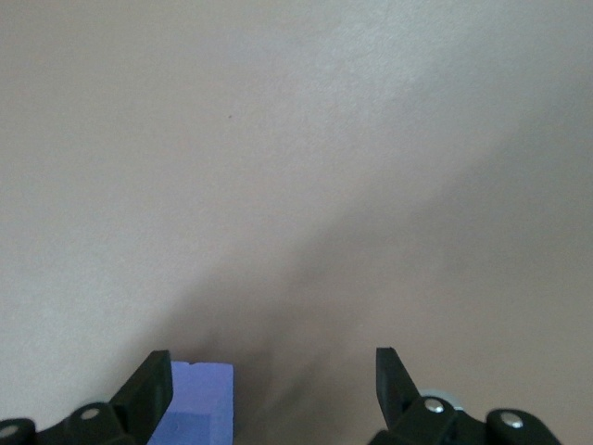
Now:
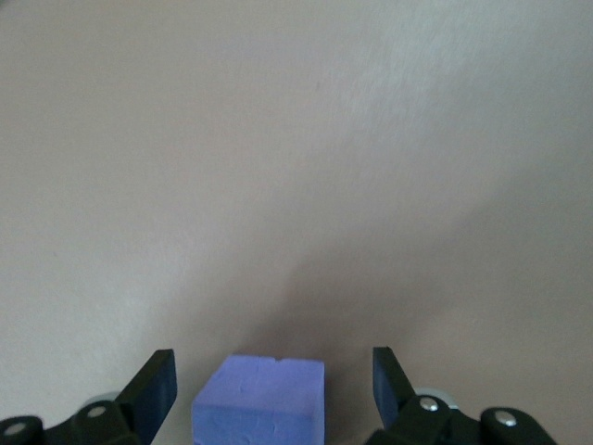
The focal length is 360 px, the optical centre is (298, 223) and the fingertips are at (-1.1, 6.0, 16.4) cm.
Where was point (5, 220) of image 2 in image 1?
out of view
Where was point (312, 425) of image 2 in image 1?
[210, 423]
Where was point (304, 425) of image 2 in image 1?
[202, 424]
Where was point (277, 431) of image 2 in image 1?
[179, 430]
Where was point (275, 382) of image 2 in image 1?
[184, 385]
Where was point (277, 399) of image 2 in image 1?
[182, 400]
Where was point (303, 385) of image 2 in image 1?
[208, 387]
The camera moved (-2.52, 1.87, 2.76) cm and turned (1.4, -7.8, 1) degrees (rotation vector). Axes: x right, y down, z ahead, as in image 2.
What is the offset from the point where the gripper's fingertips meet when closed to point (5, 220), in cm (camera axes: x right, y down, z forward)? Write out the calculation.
Match in image 1: out of view, so can't triangulate
Estimated depth ≈ 24.4 cm
Right of the camera ≈ -20.2 cm
Down from the camera ≈ -0.3 cm
From the fingertips = (right, down, depth) - fingertips = (-20.2, -0.3, 24.4) - (-1.1, 6.0, 16.4) = (-19.1, -6.3, 8.0) cm
Between the fingers? no
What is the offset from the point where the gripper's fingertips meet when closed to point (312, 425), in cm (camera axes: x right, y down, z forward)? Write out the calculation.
Match in image 1: (210, 423)
Lens distortion: small
With the camera's turn undone = (210, 423) rotated by (-1.4, 7.8, -1) degrees = (263, 431)
Disparity in x = 263 - 312 = -49 px
Pixels from centre = 263 - 298 = -35 px
Depth = (focal length × move right - pixels from centre × move ahead) / disparity = (360 × (-2.52) - (-35) × 2.76) / (-49) = (-907.2 - (-96.6)) / (-49) = -810.6 / (-49) = 16.5 cm
Right of the camera = (x - centre x) × depth / focal length = (312 - 298) × 16.5 / 360 = 0.6 cm
Down from the camera = (y - centre y) × depth / focal length = (425 - 223) × 16.5 / 360 = 9.3 cm
From the fingertips = (right, down, depth) - fingertips = (0.6, 9.3, 16.5) - (-1.1, 6.0, 16.4) = (1.7, 3.3, 0.1) cm
Between the fingers? no
